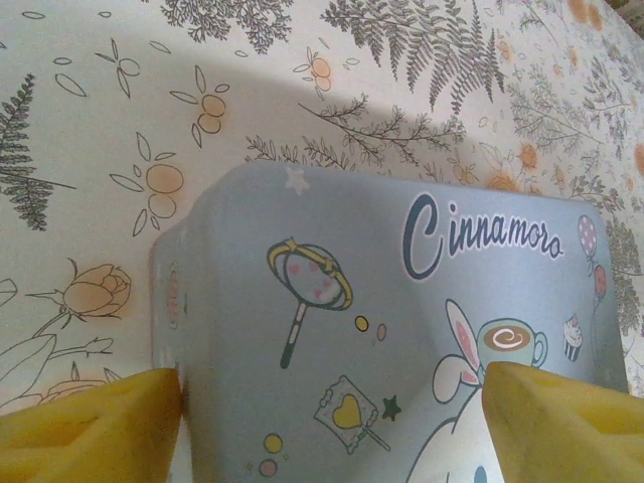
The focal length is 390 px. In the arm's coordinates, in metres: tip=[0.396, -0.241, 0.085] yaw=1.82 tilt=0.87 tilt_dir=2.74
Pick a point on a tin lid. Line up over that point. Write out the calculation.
Tin lid: at (382, 303)
Spot straight below the gripper: (332, 385)
Error right in the picture ≈ 0.008 m
Error up in the picture ≈ 0.019 m
Picture right, in the arm's axes = (cos(yaw), sin(yaw)) = (cos(1.82), sin(1.82)) = (-0.247, 0.969)
Picture up, in the arm's axes = (-sin(yaw), cos(yaw)) = (-0.969, -0.247)
Move = error right × picture right + error up × picture up = 0.008 × (-0.247, 0.969) + 0.019 × (-0.969, -0.247) = (-0.020, 0.003) m
Goal = tip + move = (0.396, -0.241) + (-0.020, 0.003) = (0.376, -0.238) m
Distance to move = √((-0.020)² + 0.003²) = 0.02022 m
Lined up already (within 0.02 m)? 0.02022 ≥ 0.02, so no
